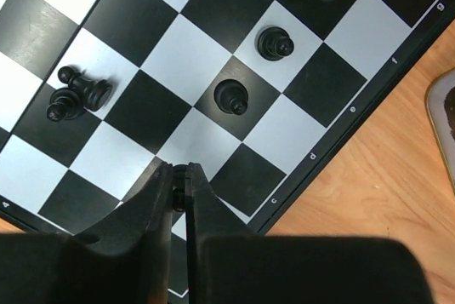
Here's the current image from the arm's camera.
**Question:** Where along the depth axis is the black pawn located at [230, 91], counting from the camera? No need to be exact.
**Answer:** approximately 170 mm

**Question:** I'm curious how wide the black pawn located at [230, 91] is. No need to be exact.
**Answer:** approximately 16 mm

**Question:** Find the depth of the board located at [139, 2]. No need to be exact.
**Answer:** approximately 165 mm

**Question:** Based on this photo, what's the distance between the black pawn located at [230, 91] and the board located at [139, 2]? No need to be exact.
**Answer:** approximately 57 mm

